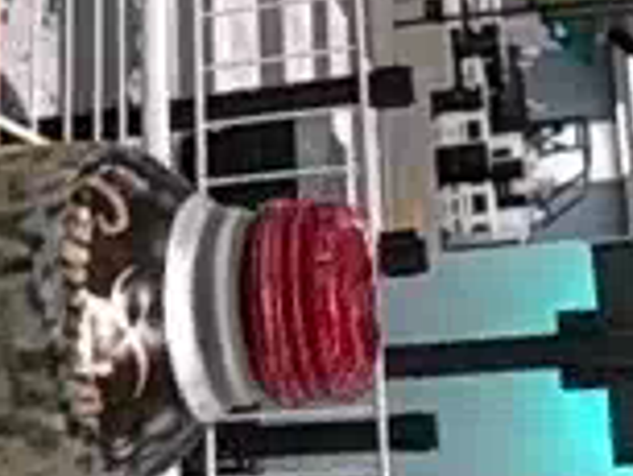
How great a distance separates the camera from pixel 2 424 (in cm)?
14.6

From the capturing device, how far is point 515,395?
1.91m

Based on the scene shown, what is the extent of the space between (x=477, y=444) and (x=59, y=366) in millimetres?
1868

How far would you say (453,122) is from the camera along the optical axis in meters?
8.64

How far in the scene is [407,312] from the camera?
2019 millimetres

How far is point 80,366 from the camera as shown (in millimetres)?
142

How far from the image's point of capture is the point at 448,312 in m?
1.99

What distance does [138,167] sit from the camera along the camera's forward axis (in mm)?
165

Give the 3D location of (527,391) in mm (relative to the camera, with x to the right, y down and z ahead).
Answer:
(454, 331, 1899)

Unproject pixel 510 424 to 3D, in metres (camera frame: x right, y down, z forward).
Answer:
(0.421, 0.404, 1.903)

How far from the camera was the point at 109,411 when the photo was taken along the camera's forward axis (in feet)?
0.48

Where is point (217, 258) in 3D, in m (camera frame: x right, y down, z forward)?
(-0.017, 0.004, 0.157)

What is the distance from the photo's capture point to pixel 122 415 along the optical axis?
0.15m
